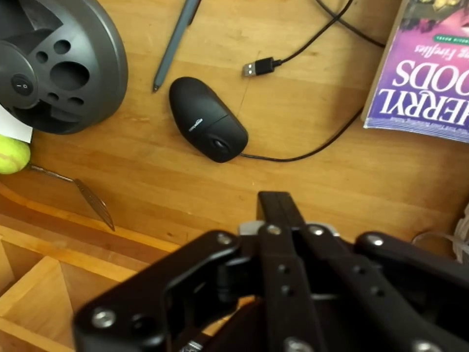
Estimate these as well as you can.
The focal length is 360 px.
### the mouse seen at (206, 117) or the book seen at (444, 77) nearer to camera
book

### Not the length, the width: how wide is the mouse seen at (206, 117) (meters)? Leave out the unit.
0.057

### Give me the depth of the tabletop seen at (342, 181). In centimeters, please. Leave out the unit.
39.2

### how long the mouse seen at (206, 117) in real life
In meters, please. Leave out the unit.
0.106

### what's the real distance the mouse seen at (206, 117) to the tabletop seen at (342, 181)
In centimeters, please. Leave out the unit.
16.3

